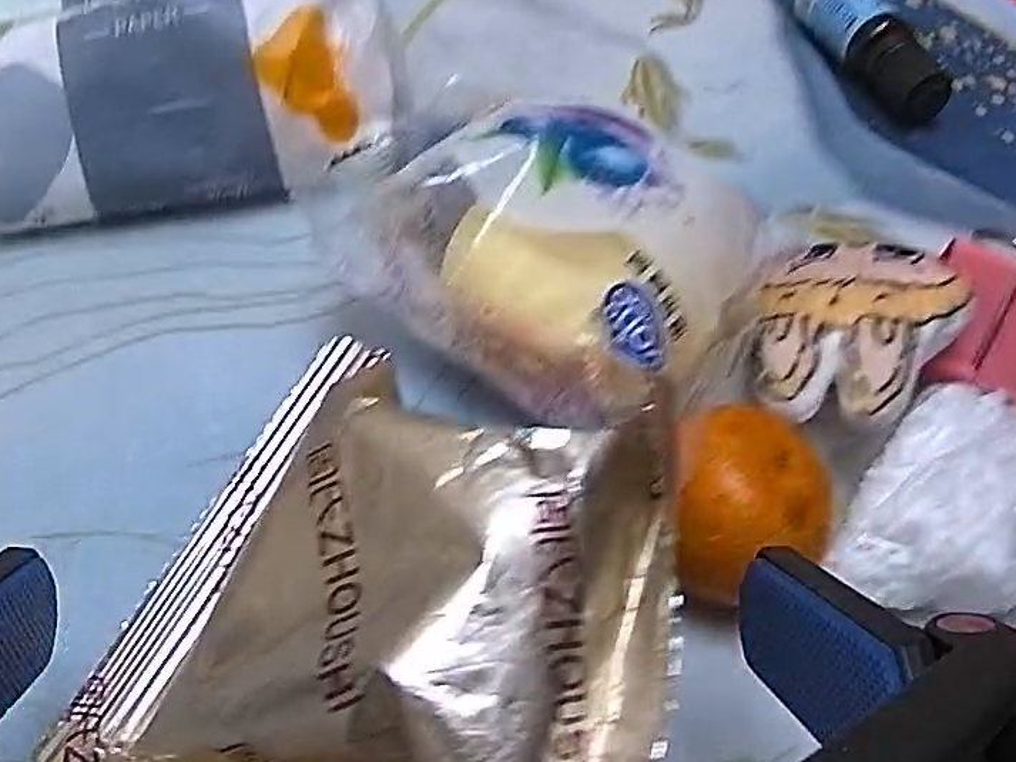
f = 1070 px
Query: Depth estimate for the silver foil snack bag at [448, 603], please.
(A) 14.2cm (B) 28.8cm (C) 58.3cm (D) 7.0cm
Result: (A) 14.2cm
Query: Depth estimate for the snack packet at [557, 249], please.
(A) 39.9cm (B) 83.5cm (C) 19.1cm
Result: (C) 19.1cm
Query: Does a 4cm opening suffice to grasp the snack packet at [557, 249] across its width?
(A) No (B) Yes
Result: (A) No
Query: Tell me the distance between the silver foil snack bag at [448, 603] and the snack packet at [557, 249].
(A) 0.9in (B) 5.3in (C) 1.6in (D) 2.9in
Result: (D) 2.9in
